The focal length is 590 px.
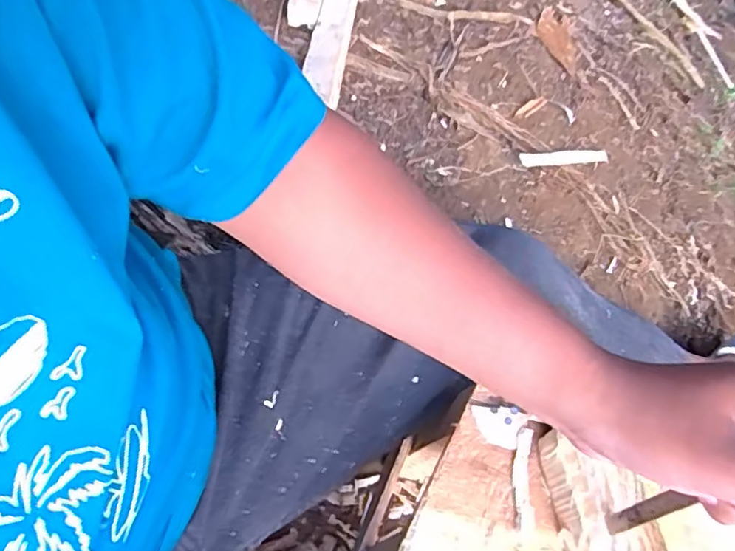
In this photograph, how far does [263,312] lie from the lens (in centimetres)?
46.3

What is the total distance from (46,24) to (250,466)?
29.7 cm

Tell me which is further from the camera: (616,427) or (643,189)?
(643,189)

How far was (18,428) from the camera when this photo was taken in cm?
24.0

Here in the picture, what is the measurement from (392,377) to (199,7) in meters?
0.308

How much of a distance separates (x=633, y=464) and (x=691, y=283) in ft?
2.511

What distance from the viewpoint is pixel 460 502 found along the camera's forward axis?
1.334ft

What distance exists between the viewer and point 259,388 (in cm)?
42.6

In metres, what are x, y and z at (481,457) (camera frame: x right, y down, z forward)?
(0.084, 0.134, 0.428)

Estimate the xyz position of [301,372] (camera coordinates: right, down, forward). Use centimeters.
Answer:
(-4.9, 7.4, 45.0)

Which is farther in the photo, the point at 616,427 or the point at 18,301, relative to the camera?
the point at 616,427

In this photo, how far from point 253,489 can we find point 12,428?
19.9cm

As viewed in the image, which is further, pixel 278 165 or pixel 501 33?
pixel 501 33

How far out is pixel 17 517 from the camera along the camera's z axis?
236 millimetres

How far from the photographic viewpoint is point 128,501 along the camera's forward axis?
264mm

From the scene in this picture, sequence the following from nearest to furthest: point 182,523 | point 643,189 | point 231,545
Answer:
point 182,523, point 231,545, point 643,189

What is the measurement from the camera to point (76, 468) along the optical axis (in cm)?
24.4

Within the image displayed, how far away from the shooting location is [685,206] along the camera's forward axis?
103.9cm

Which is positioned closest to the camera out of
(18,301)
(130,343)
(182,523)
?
(18,301)

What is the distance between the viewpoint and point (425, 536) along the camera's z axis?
387 millimetres

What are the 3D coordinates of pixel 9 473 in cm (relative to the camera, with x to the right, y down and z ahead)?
(-13.9, 7.7, 23.8)

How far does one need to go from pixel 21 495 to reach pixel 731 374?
12.19 inches

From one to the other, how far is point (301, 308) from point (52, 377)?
0.783ft
